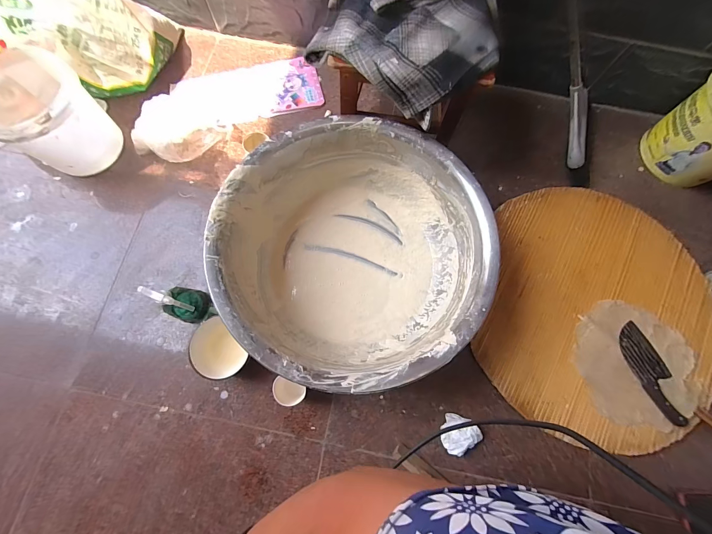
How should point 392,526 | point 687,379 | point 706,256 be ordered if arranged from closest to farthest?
point 392,526 → point 687,379 → point 706,256

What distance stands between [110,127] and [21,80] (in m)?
0.205

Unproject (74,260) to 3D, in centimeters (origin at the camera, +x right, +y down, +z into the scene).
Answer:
(-75.6, -1.8, 82.4)

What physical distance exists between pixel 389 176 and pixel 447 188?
177 mm

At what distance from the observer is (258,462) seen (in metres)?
0.710

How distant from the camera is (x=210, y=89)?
0.960 meters

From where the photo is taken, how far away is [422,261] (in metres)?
0.846

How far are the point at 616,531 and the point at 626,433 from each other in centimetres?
77.1

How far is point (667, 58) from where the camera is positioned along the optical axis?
0.873 m

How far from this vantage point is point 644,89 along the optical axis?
94.7cm

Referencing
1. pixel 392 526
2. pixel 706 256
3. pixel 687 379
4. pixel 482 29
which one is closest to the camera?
pixel 392 526

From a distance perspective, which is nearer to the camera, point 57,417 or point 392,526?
point 392,526

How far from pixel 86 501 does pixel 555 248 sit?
129.2 centimetres

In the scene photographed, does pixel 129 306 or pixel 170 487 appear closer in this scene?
pixel 170 487

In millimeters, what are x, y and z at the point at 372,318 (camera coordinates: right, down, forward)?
(43, 136, 809)

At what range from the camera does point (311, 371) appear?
23.13 inches

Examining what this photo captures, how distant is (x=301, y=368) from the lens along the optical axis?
586 millimetres

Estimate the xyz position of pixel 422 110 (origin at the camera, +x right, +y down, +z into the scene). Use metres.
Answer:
(0.145, -0.344, 0.677)

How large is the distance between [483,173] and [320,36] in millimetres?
554

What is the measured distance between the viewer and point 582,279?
82.9 centimetres

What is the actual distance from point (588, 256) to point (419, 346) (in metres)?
0.571

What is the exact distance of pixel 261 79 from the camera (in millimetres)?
1004
